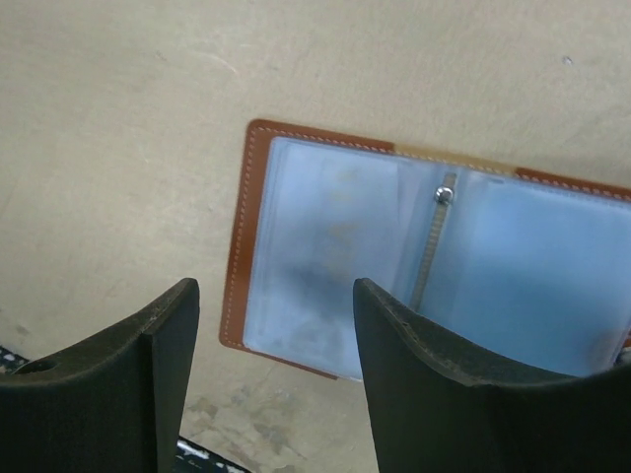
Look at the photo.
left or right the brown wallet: Right
